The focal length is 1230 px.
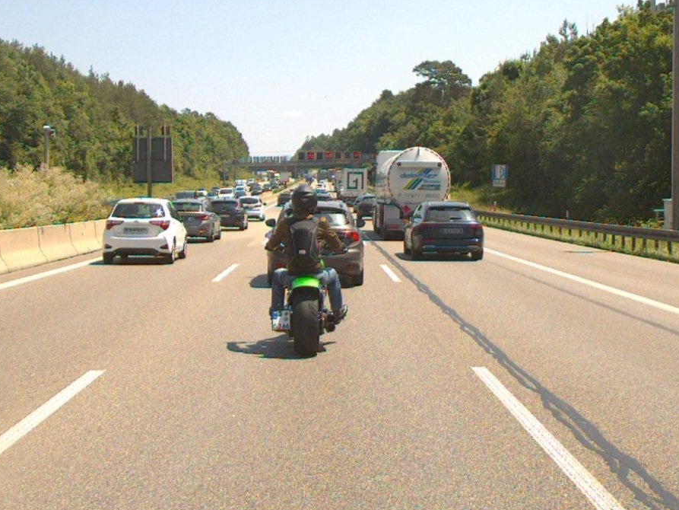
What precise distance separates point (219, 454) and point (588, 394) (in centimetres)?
362

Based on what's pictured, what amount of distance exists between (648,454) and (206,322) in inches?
345

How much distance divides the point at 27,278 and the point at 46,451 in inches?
649

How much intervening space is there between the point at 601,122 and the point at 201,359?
64.4 m

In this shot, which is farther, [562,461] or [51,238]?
[51,238]

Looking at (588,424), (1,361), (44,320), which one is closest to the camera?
(588,424)

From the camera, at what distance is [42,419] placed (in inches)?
339

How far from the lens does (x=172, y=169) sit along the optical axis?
56.4 meters

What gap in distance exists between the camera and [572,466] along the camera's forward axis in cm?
709

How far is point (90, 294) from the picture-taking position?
1994cm

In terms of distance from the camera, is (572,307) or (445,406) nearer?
(445,406)

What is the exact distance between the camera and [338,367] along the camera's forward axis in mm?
11421

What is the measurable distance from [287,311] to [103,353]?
194 cm

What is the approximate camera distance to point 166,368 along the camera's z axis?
36.8 ft

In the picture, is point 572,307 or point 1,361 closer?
point 1,361

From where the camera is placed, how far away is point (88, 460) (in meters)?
7.25

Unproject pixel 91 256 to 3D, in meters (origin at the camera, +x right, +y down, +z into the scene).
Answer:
(-6.42, 0.04, 31.78)

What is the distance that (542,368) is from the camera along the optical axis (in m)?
11.4

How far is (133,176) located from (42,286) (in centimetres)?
3516

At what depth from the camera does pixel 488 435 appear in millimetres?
8213

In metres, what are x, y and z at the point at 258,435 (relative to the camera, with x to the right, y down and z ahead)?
(-0.53, 1.13, 8.11)

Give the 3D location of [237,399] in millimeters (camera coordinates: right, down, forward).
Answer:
(-791, 1067, 9625)

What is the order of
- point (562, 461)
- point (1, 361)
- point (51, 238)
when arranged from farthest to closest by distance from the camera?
point (51, 238)
point (1, 361)
point (562, 461)
